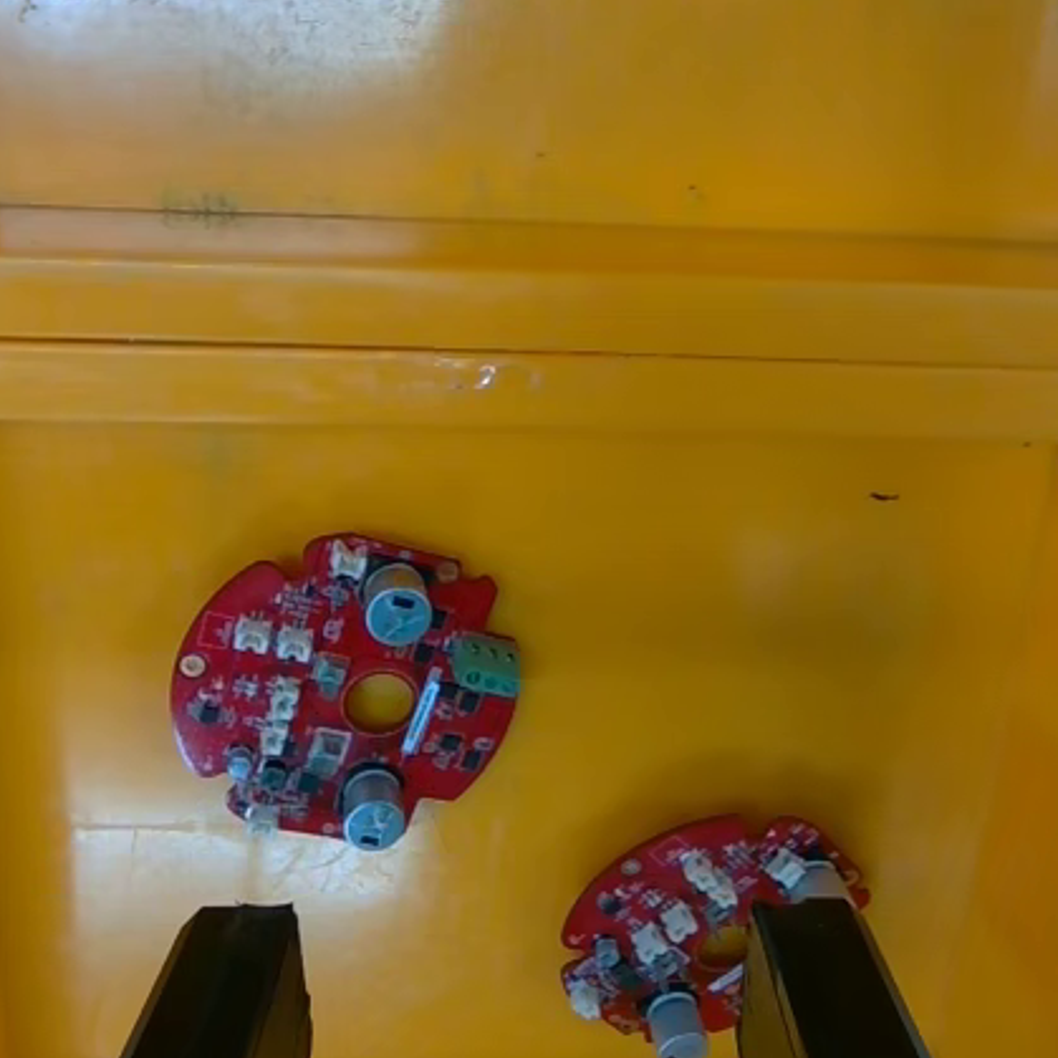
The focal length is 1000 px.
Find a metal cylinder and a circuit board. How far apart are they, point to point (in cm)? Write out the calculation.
Metal cylinder: pixel (372, 806), depth ~ 26.3 cm
Circuit board: pixel (266, 683), depth ~ 25.9 cm
Offset in the image plane ~ 4.3 cm
Depth offset = 26.3 - 25.9 = 0.4 cm
Distance = sqrt(offset in the image plane**2 + depth offset**2) = sqrt(4.3**2 + 0.4**2) = 4.3 cm
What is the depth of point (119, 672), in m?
0.27
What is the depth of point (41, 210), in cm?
23.5
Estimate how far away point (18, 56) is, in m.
0.23
